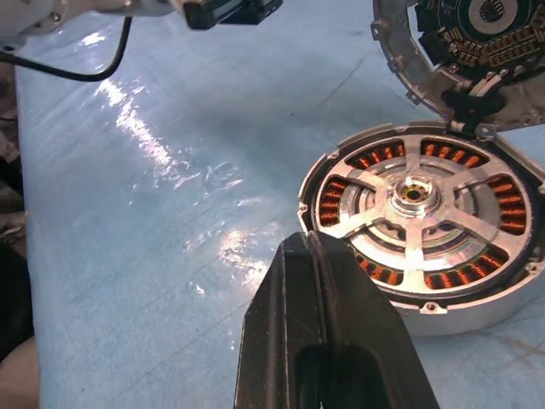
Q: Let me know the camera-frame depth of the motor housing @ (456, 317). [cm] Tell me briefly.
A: That's 11.1 centimeters.
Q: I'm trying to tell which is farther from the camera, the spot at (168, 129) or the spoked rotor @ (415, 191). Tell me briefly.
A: The spot at (168, 129) is the more distant one.
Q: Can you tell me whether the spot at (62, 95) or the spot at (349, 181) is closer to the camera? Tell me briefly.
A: Should be the spot at (349, 181).
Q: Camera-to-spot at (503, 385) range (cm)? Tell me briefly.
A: Roughly 11.9 centimeters from the viewpoint.
